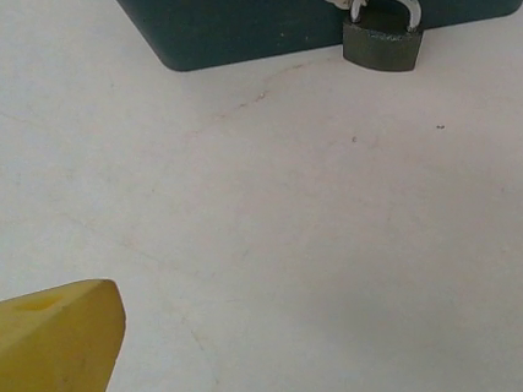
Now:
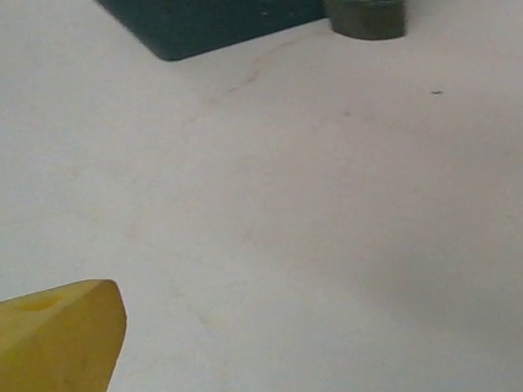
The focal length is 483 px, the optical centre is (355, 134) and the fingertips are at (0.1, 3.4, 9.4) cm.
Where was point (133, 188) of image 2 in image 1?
[129, 196]
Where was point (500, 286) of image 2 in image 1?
[489, 316]
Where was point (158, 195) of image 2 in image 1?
[155, 205]
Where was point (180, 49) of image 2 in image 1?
[191, 61]
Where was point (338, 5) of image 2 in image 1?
[357, 35]
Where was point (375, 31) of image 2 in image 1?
[387, 63]
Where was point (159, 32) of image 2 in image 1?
[176, 42]
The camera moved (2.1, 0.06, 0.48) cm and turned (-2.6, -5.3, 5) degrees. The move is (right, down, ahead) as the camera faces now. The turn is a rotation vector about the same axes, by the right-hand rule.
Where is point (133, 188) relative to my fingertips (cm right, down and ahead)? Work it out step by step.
Match in image 1: (129, 196)
Lens distortion: small
Without the rotation = (129, 196) rotated by (2.6, 5.3, -5) degrees = (187, 189)
Shift in x = 187 - 133 = 54 px
Pixels from centre = 187 - 355 = -168 px
Depth = (focal length · move right - pixels from centre · move ahead) / shift = (483 · 2.1 - (-168) · 0.48) / 54 = (1014.3 - (-80.64)) / 54 = 1094.94 / 54 = 20.3 cm
Right of the camera = (x - centre x) · depth / focal length = (133 - 355) · 20.3 / 483 = -9.3 cm
Down from the camera = (y - centre y) · depth / focal length = (188 - 134) · 20.3 / 483 = 2.3 cm
Offset = (right, down, depth) - fingertips = (-9.3, 2.3, 20.3) - (0.1, 3.4, 9.4) = (-9.4, -1.1, 10.9) cm
Would the fingertips close on that exact spot? no
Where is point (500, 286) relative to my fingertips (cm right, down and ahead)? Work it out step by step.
Match in image 1: (489, 316)
Lens distortion: small
Without the rotation = (489, 316) rotated by (2.6, 5.3, -5) degrees = (551, 282)
Shift in x = 551 - 500 = 51 px
Pixels from centre = 551 - 355 = 196 px
Depth = (focal length · move right - pixels from centre · move ahead) / shift = (483 · 2.1 - 196 · 0.48) / 51 = (1014.3 - 94.08) / 51 = 920.22 / 51 = 18.0 cm
Right of the camera = (x - centre x) · depth / focal length = (500 - 355) · 18.0 / 483 = 5.4 cm
Down from the camera = (y - centre y) · depth / focal length = (286 - 134) · 18.0 / 483 = 5.7 cm
Offset = (right, down, depth) - fingertips = (5.4, 5.7, 18.0) - (0.1, 3.4, 9.4) = (5.3, 2.3, 8.6) cm
Would the fingertips close on that exact spot? no
